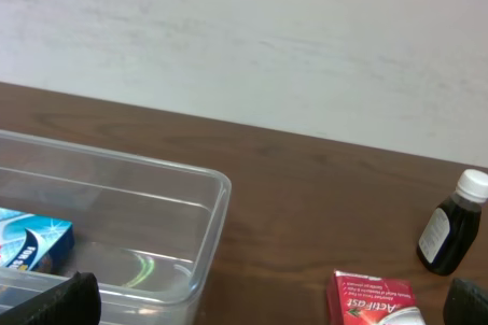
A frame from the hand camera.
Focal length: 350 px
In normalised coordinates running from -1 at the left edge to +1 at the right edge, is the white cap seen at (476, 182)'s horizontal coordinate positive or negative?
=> positive
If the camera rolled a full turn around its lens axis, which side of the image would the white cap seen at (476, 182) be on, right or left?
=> right
